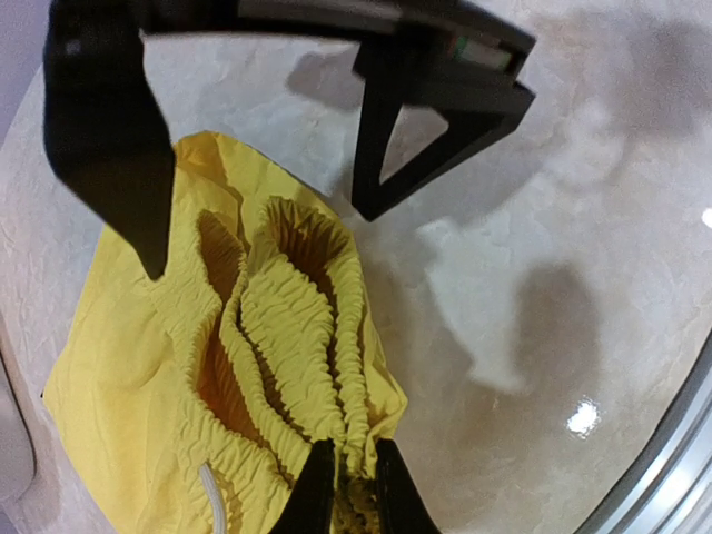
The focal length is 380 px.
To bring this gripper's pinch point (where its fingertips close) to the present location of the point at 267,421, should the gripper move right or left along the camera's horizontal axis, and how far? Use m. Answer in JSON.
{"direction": "left", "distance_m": 0.034}

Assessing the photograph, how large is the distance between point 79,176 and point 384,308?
16.5cm

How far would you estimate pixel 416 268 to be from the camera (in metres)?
0.195

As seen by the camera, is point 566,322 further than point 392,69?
Yes

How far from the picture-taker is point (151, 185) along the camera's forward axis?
63 millimetres

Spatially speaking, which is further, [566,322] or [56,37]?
[566,322]

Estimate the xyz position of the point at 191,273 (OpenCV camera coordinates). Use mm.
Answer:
(-83, 6, 183)

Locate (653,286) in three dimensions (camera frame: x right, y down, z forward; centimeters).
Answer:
(16.2, 1.4, 16.0)

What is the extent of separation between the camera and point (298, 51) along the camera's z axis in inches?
8.87

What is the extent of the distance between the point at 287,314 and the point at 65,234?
10.72 inches

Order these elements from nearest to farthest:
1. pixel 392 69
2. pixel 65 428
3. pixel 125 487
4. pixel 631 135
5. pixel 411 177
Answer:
1. pixel 392 69
2. pixel 411 177
3. pixel 631 135
4. pixel 125 487
5. pixel 65 428

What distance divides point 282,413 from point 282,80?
0.199 m

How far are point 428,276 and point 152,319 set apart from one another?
163 mm

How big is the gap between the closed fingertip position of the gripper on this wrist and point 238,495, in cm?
9.2

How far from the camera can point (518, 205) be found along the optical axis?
0.184 meters

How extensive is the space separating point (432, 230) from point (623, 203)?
110 mm

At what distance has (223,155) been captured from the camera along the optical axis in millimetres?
224

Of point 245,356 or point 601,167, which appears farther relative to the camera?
point 601,167

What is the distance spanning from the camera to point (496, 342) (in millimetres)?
182

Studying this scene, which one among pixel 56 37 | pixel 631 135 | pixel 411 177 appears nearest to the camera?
pixel 56 37

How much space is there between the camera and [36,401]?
0.280m

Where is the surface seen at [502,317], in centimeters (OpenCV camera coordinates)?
(7.6, 2.9, 18.2)

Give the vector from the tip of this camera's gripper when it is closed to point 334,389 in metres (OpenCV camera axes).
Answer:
(-0.007, -0.010, 0.028)

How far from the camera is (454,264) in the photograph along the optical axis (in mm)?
191

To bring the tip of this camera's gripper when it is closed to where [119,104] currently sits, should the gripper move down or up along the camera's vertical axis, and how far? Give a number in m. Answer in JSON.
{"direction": "up", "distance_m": 0.077}

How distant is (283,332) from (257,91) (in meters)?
0.168

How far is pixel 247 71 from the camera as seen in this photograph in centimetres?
23.4
